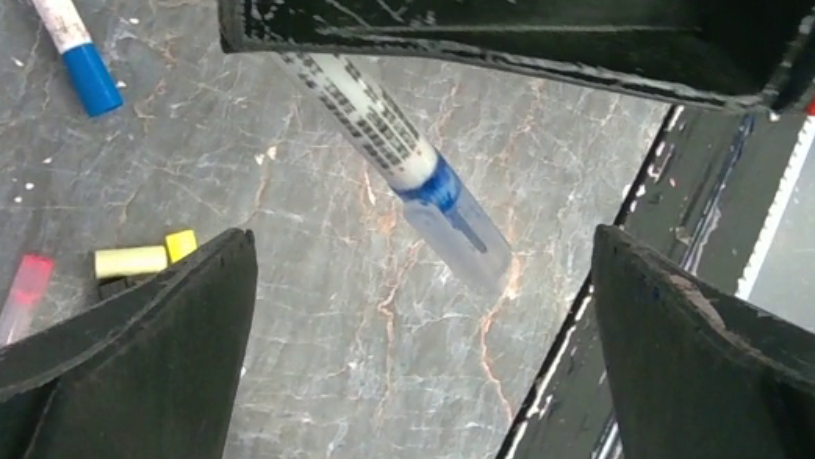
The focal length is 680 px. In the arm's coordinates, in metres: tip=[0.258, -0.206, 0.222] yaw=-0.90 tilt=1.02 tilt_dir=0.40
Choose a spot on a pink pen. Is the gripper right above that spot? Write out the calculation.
Pink pen: at (35, 267)
Going straight down, the gripper lands at: (259, 225)
Offset right in the image ≈ -0.098 m
Offset up in the image ≈ -0.016 m
Image right, in the arm's axes = (cos(yaw), sin(yaw)) = (cos(-0.90), sin(-0.90)) = (0.622, -0.783)
Image up, in the arm's axes = (-sin(yaw), cos(yaw)) = (0.783, 0.622)
Move = offset right × image right + offset up × image up = -0.098 × (0.622, -0.783) + (-0.016) × (0.783, 0.622) = (-0.073, 0.067) m
New position = tip + move = (0.258, -0.206) + (-0.073, 0.067) = (0.185, -0.139) m
Distance to move = √((-0.073)² + 0.067²) = 0.099 m
Lined up (within 0.02 m)? 0.099 ≥ 0.02, so no
